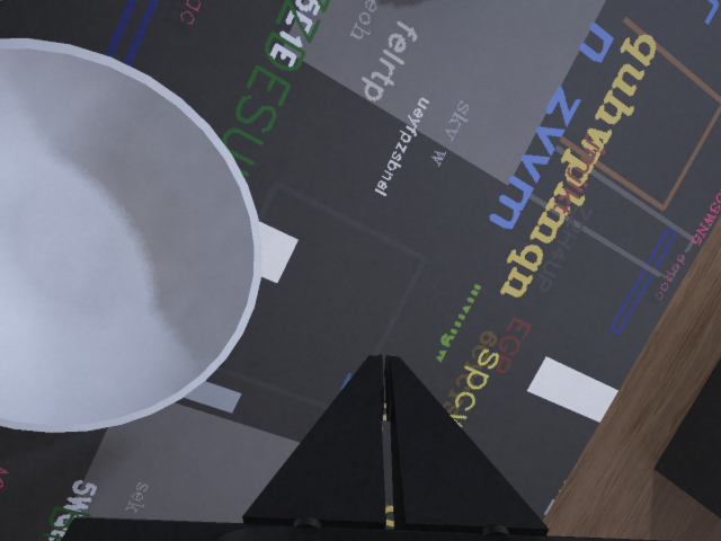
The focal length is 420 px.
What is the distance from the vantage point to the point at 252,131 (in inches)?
7.26

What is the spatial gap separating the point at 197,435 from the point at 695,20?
1.094 feet

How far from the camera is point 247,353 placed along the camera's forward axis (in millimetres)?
205

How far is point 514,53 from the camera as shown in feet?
0.665

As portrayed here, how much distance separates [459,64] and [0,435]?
0.269m

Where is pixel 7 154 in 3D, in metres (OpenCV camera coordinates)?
(-0.135, -0.044, 0.160)

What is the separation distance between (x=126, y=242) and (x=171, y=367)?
5.6cm

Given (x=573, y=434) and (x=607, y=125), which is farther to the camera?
(x=573, y=434)

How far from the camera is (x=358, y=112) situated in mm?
192

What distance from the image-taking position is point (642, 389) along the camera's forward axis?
1141 mm

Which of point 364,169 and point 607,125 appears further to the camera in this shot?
point 607,125

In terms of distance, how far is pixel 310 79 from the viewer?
185 mm

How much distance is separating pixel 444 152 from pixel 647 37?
0.124 metres

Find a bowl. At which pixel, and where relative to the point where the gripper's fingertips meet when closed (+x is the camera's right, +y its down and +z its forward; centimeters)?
[113, 242], offset (-11.2, -4.2, 3.8)

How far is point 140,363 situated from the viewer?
178 mm

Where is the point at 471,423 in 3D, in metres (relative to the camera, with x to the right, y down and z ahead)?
(0.064, 0.088, 0.242)

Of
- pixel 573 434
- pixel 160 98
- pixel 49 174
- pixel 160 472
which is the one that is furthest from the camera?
pixel 573 434

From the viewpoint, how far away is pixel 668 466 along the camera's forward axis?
1.180 meters
